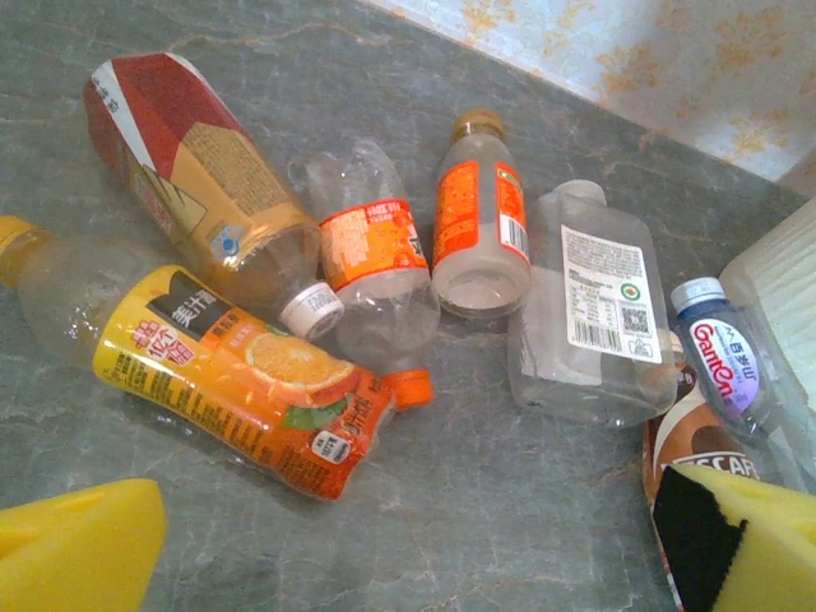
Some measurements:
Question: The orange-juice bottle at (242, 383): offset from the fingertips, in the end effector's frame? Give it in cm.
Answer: left by 7.0cm, down by 4.9cm, forward by 10.6cm

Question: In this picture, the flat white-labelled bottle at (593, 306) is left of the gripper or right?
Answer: right

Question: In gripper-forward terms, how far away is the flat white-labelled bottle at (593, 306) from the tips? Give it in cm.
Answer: roughly 19.6cm

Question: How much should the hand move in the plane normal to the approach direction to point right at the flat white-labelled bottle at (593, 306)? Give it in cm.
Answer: right by 10.8cm, down by 5.5cm

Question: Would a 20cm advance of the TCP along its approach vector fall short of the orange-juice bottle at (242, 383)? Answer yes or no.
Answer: no

